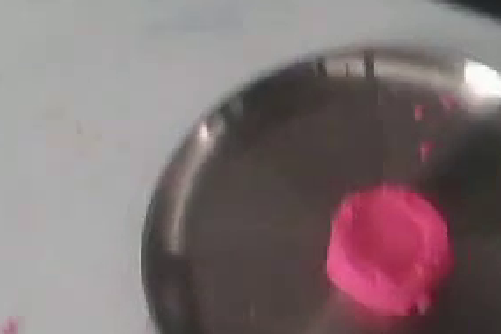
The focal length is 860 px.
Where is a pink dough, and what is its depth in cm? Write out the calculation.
Position in the image: (391, 248)
Edge pixels: (333, 221), (445, 277)
Size in the image = sqrt((445 - 333)**2 + (277 - 221)**2) = 125 px
True size ~ 6.7 cm
Distance from the camera = focal length * true size / size in the image = 860 * 6.7 / 125 = 46.1 cm
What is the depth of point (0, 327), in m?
0.48
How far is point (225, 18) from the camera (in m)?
0.60
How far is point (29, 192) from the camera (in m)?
0.53
